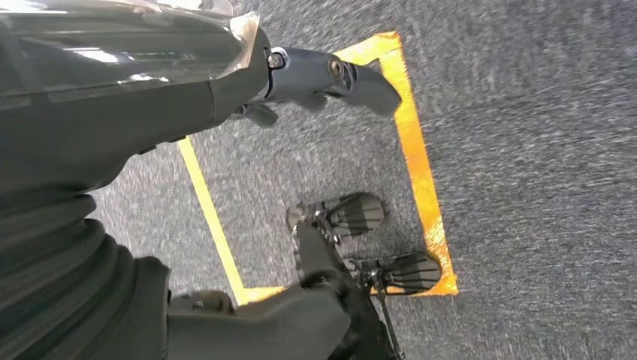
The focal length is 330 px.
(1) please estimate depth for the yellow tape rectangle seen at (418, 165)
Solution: 49.1 cm
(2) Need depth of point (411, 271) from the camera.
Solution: 52.5 cm
